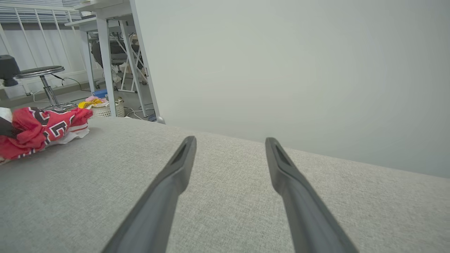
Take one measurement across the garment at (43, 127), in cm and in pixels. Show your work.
Real size ~ 7.0 cm
Edges: (38, 108), (49, 145)
Apparent size = sqrt((49 - 38)**2 + (145 - 108)**2) = 39 px
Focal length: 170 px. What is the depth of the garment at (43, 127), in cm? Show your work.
Depth = focal length * real size / apparent size = 170 * 7.0 / 39 = 30.5 cm
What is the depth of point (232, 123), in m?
0.613
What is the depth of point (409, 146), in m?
0.398
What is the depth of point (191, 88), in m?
0.631
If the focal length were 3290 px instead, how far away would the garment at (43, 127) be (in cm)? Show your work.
Depth = focal length * real size / apparent size = 3290 * 7.0 / 39 = 590.5 cm
